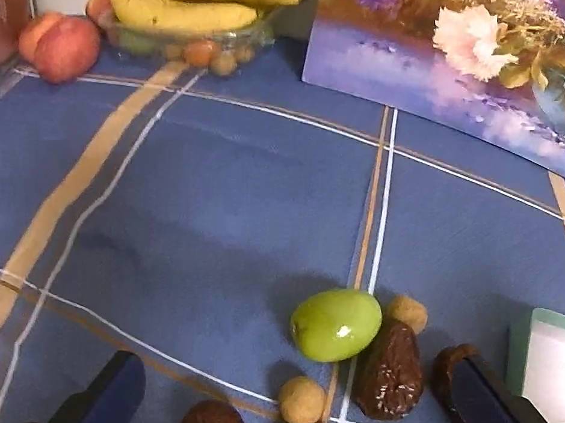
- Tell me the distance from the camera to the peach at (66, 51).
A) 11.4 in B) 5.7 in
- A)
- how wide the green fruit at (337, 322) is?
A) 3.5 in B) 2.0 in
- B)
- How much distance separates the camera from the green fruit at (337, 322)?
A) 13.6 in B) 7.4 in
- B)
